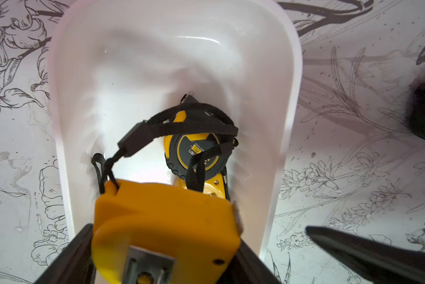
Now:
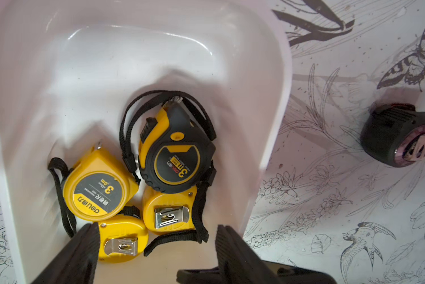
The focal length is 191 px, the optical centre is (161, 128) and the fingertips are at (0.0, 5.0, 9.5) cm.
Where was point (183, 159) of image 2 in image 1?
[204, 147]
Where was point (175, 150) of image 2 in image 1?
[195, 138]
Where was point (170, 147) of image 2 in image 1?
[190, 136]
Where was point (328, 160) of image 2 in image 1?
[370, 146]
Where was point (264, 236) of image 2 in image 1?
[305, 234]
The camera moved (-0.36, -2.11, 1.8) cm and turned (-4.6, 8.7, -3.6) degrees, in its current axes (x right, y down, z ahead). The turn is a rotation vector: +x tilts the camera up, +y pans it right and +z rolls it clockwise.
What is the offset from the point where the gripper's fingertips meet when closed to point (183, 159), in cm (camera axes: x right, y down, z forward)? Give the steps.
Same point in image 1: (204, 147)
Lens distortion: small
Without the rotation = (204, 147) rotated by (4.6, -8.7, 3.6) degrees = (173, 133)
Shift in y = 133 - 159 = -26 px
Pixels from centre = 133 - 128 = 5 px
Depth = (focal length × move down - pixels from centre × move ahead) / shift = (191 × (-2.11) - 5 × 1.8) / (-26) = (-403.01 - 9) / (-26) = -412.01 / (-26) = 15.8 cm
Right of the camera ≈ 1.8 cm
Down from the camera ≈ 2.4 cm
Offset = (right, down, depth) - fingertips = (1.8, 2.4, 15.8) - (0.0, 5.0, 9.5) = (1.8, -2.6, 6.3) cm
Between the fingers? no
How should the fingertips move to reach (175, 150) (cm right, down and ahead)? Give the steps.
Same point in image 1: (195, 138)
Lens distortion: small
Without the rotation = (195, 138) rotated by (4.6, -8.7, 3.6) degrees = (165, 124)
Shift in y = 124 - 150 = -26 px
Pixels from centre = 124 - 128 = -4 px
Depth = (focal length × move down - pixels from centre × move ahead) / shift = (191 × (-2.11) - (-4) × 1.8) / (-26) = (-403.01 - (-7.2)) / (-26) = -395.81 / (-26) = 15.2 cm
Right of the camera = (x - centre x) × depth / focal length = (175 - 161) × 15.2 / 191 = 1.1 cm
Down from the camera = (y - centre y) × depth / focal length = (150 - 128) × 15.2 / 191 = 1.8 cm
Offset = (right, down, depth) - fingertips = (1.1, 1.8, 15.2) - (0.0, 5.0, 9.5) = (1.1, -3.2, 5.7) cm
Between the fingers? no
